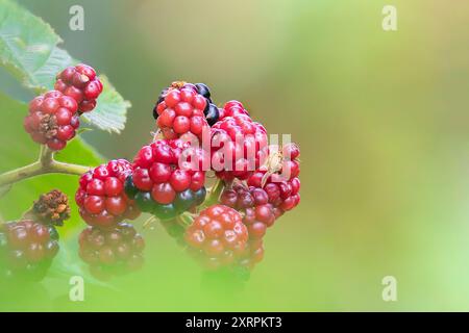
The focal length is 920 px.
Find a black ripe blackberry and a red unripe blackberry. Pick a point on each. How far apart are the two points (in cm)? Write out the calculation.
Black ripe blackberry: pixel (197, 88), depth ≈ 19.8 cm
Red unripe blackberry: pixel (168, 178), depth ≈ 18.0 cm
Difference across the image ≈ 2.0 cm
Depth difference = 19.8 − 18.0 = 1.8 cm
Straight-line distance = √(difference across the image² + depth difference²) = √(2.0² + 1.8²) = 2.7 cm
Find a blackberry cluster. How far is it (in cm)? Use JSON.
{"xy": [63, 107], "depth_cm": 19.4}
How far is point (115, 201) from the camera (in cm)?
18.8
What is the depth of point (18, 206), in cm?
22.1
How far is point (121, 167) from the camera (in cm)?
19.1
